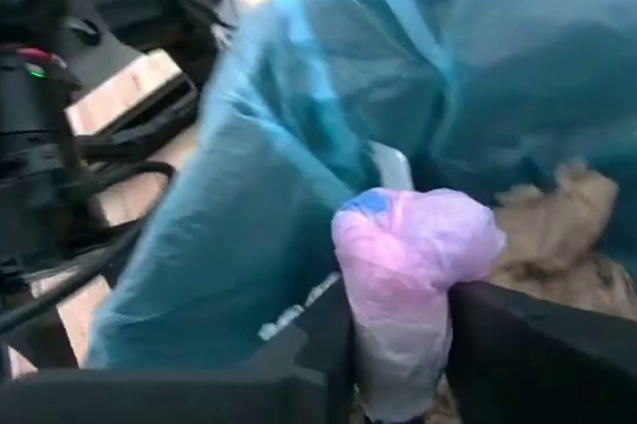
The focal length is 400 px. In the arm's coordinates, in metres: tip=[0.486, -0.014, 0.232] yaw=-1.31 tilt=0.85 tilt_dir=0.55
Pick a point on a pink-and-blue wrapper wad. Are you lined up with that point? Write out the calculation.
Pink-and-blue wrapper wad: at (415, 240)
Going straight down, the gripper lands at: (393, 285)
Offset right in the image ~ 0.012 m
Offset up in the image ~ 0.001 m
Image right, in the arm's axes = (cos(yaw), sin(yaw)) = (cos(-1.31), sin(-1.31)) = (0.258, -0.966)
Image up, in the arm's axes = (-sin(yaw), cos(yaw)) = (0.966, 0.258)
Move = offset right * image right + offset up * image up = 0.012 * (0.258, -0.966) + 0.001 * (0.966, 0.258) = (0.004, -0.011) m
New position = tip + move = (0.486, -0.014) + (0.004, -0.011) = (0.490, -0.025) m
Distance to move = sqrt(0.004**2 + (-0.011)**2) = 0.012 m
Lined up (within 0.02 m)? 0.012 < 0.02, so yes
